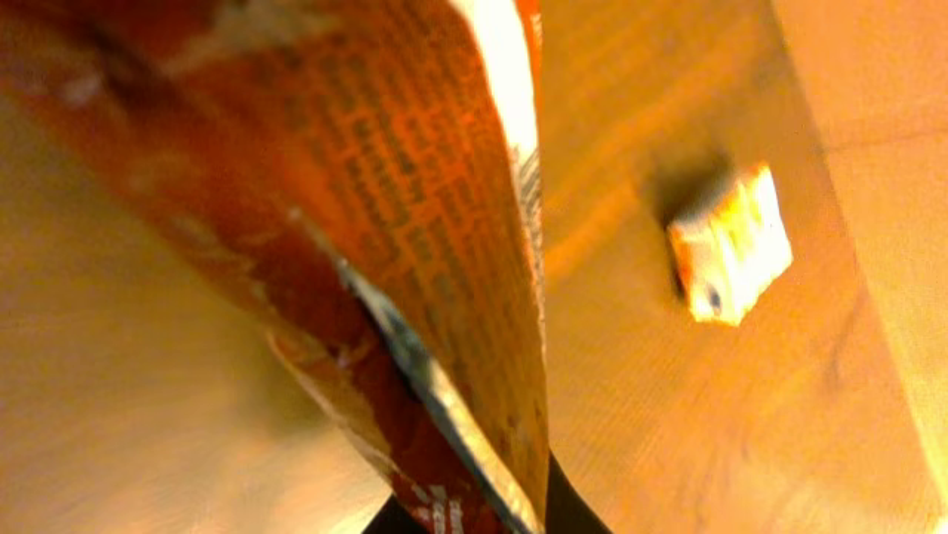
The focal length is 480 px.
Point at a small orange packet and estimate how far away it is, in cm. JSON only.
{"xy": [728, 244], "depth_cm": 23.7}
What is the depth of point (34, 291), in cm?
12.6
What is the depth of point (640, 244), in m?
0.25
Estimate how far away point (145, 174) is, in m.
0.14
